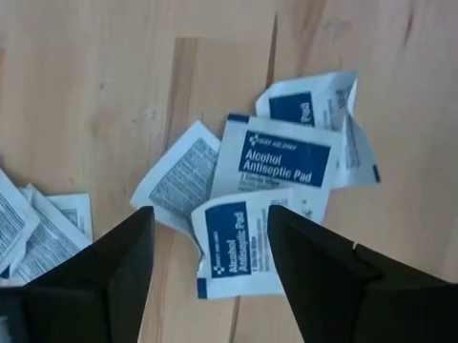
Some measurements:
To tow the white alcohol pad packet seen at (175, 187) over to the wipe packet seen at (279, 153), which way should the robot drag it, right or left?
Right
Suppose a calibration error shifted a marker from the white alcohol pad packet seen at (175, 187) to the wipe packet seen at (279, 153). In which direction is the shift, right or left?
Right
